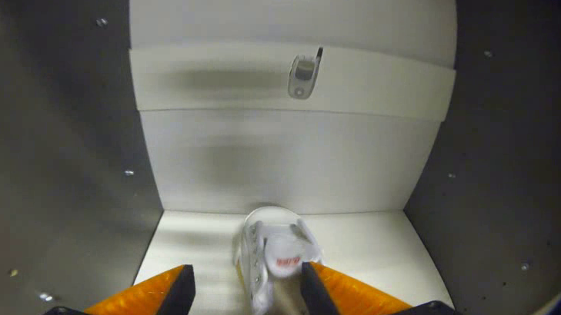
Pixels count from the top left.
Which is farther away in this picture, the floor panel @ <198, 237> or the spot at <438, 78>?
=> the floor panel @ <198, 237>
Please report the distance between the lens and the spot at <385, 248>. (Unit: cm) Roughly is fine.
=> roughly 28cm
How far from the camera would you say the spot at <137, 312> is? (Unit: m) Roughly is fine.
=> roughly 0.07m
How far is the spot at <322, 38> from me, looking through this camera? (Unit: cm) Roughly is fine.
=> roughly 21cm
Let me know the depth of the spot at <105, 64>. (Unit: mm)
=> roughly 164mm
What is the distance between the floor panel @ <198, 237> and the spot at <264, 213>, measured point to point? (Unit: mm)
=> roughly 88mm
